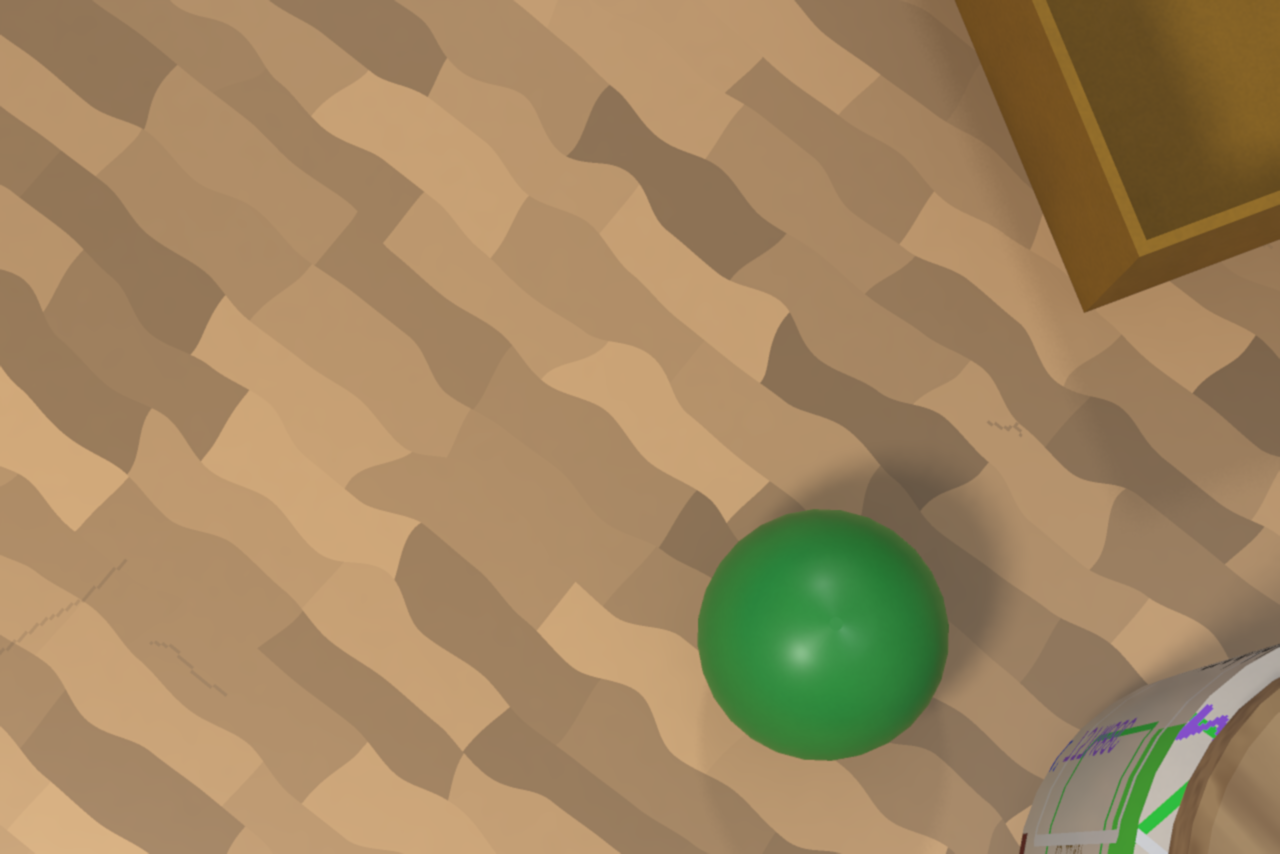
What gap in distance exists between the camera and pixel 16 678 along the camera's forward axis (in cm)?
45.3

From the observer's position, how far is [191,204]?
46.7 cm

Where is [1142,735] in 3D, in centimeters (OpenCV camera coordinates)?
(7.1, 4.3, 39.0)

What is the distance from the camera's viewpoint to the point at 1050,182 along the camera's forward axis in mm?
460

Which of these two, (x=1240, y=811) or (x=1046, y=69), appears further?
(x=1046, y=69)

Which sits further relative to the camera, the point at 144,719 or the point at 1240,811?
the point at 144,719

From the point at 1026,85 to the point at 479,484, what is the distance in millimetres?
112

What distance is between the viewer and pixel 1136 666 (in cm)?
46.0

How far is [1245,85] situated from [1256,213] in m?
0.053

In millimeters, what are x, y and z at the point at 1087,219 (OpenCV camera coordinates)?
(72, -34, 446)

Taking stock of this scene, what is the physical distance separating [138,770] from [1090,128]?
0.184m

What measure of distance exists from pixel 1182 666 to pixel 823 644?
0.247 ft

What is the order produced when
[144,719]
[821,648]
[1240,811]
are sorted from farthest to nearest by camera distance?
[144,719] > [821,648] > [1240,811]

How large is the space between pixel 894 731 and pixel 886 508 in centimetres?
4.7

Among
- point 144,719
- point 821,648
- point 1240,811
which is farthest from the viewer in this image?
point 144,719

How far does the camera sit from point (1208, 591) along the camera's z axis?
1.518ft

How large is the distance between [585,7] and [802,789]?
0.452 ft

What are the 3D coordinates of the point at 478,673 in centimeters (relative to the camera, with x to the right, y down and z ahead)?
(-2.7, 4.1, 45.6)

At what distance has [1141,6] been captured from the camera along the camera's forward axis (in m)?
0.475

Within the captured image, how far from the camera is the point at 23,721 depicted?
452mm

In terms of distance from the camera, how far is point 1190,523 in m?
0.464

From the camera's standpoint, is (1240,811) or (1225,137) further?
(1225,137)

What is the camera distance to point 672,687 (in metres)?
0.457
